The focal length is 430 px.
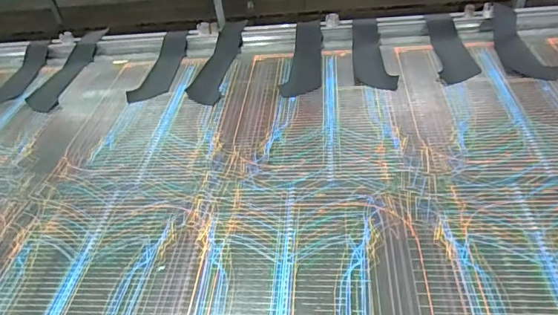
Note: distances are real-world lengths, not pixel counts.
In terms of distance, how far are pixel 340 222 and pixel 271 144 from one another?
0.785 feet

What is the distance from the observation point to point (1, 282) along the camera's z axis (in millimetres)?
668

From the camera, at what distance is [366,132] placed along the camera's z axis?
34.00 inches

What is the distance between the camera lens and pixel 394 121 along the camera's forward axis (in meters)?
0.88

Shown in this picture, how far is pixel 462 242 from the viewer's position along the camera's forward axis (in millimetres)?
654

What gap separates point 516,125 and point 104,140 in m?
0.84

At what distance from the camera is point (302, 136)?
875 millimetres

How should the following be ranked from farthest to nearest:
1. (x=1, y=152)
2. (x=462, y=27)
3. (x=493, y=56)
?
1. (x=462, y=27)
2. (x=493, y=56)
3. (x=1, y=152)

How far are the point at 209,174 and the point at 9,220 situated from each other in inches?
14.38

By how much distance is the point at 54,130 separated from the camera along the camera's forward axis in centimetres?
95.3

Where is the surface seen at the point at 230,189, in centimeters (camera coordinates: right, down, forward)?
(-8.9, 5.9, 78.3)

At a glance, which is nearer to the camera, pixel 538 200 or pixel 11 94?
pixel 538 200

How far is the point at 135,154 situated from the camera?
87.6 cm

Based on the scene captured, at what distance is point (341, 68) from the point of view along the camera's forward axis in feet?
3.43

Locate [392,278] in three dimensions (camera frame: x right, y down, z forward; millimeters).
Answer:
(166, 177, 621)

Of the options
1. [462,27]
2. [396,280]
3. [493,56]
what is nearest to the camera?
[396,280]

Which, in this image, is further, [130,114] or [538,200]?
[130,114]

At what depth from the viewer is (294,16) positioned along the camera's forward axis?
238.1 cm

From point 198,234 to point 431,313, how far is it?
37.7 cm

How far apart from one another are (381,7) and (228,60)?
5.719ft

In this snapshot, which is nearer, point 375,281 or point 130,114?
point 375,281

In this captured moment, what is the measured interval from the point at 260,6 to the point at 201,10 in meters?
0.38

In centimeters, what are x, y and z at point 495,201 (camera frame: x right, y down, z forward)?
(35.7, 7.3, 70.3)
